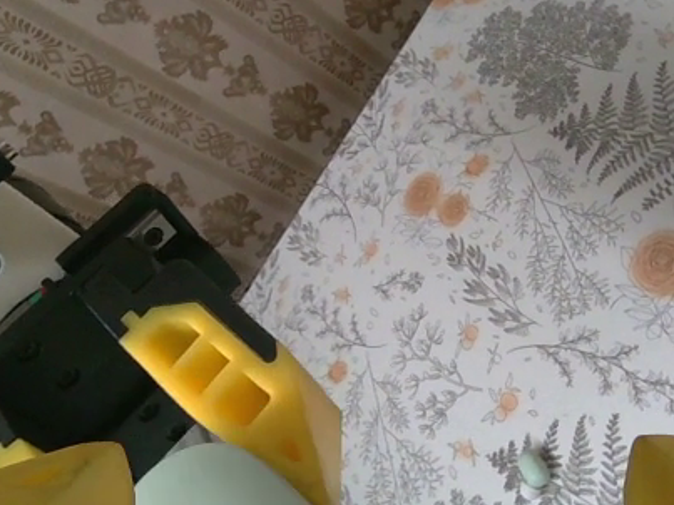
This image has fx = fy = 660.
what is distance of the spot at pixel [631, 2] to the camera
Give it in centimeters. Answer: 45.1
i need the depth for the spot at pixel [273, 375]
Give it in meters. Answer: 0.153
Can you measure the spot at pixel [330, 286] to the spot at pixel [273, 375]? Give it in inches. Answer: 17.3
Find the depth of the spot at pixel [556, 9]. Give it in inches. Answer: 19.8
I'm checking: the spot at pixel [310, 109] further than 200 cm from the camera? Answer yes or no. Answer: No.
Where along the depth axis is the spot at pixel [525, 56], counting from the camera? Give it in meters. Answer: 0.511
